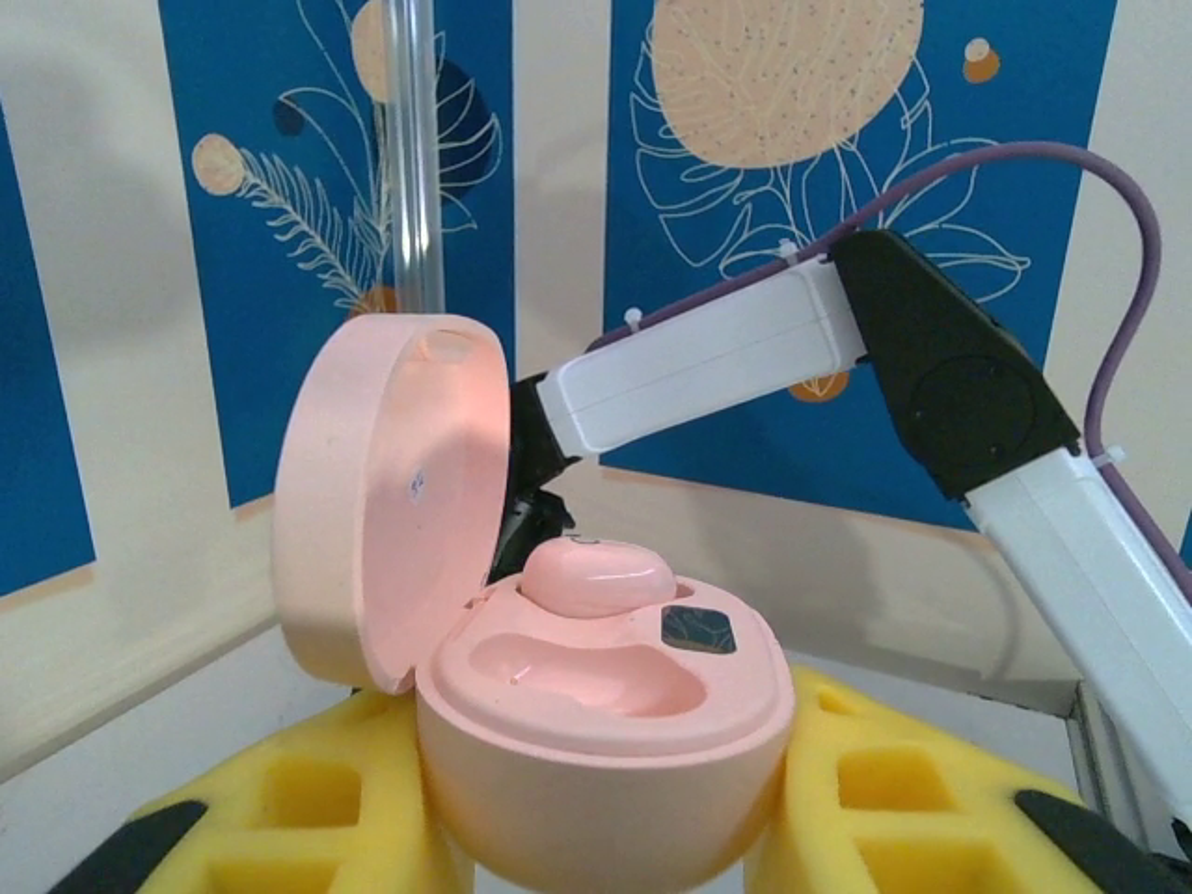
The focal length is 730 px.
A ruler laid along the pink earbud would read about 0.019 m.
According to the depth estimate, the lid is 0.060 m from the camera.
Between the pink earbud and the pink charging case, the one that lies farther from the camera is the pink earbud.
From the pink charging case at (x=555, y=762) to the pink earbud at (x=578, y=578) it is 0.029 m.
